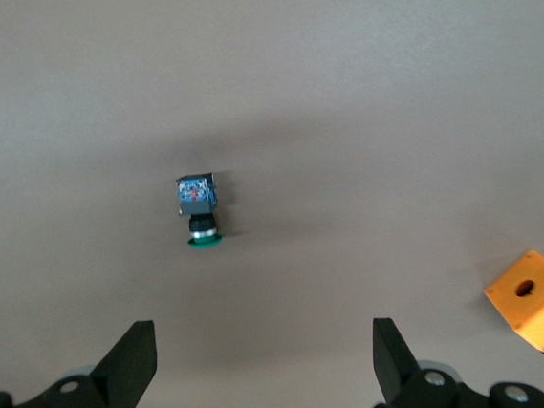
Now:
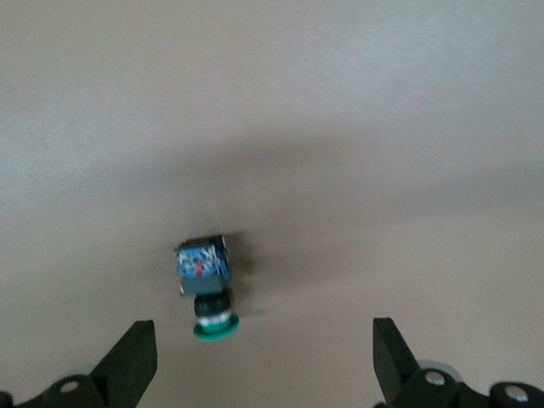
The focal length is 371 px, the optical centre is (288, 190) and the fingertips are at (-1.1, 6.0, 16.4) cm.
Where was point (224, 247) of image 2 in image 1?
[212, 182]
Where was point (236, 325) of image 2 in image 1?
[220, 240]
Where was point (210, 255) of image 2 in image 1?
[203, 185]
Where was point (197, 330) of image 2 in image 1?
[190, 241]
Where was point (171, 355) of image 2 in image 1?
[170, 265]
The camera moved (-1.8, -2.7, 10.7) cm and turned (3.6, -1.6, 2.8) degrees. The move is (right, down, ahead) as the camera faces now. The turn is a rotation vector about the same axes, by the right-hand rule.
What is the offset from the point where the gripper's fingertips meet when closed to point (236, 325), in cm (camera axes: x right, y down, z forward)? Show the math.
Match in image 1: (220, 240)
Lens distortion: small
Without the rotation = (220, 240) rotated by (-3.6, 1.6, -2.8) degrees = (233, 267)
Shift in y = 267 - 325 = -58 px
Pixels from centre = 267 - 190 = 77 px
Depth = (focal length * move down - pixels from centre * move ahead) / shift = (371 * (-2.7) - 77 * 10.7) / (-58) = (-1001.7 - 823.9) / (-58) = -1825.6 / (-58) = 31.5 cm
Right of the camera = (x - centre x) * depth / focal length = (236 - 288) * 31.5 / 371 = -4.4 cm
Down from the camera = (y - centre y) * depth / focal length = (325 - 190) * 31.5 / 371 = 11.5 cm
From the fingertips = (right, down, depth) - fingertips = (-4.4, 11.5, 31.5) - (-1.1, 6.0, 16.4) = (-3.3, 5.5, 15.1) cm
Between the fingers? no
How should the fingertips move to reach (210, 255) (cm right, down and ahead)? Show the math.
Match in image 1: (203, 185)
Lens distortion: small
Without the rotation = (203, 185) rotated by (-3.6, 1.6, -2.8) degrees = (214, 212)
Shift in y = 212 - 255 = -43 px
Pixels from centre = 212 - 190 = 22 px
Depth = (focal length * move down - pixels from centre * move ahead) / shift = (371 * (-2.7) - 22 * 10.7) / (-43) = (-1001.7 - 235.4) / (-43) = -1237.1 / (-43) = 28.8 cm
Right of the camera = (x - centre x) * depth / focal length = (210 - 288) * 28.8 / 371 = -6.1 cm
Down from the camera = (y - centre y) * depth / focal length = (255 - 190) * 28.8 / 371 = 5.0 cm
From the fingertips = (right, down, depth) - fingertips = (-6.1, 5.0, 28.8) - (-1.1, 6.0, 16.4) = (-5.0, -1.0, 12.4) cm
Between the fingers? no
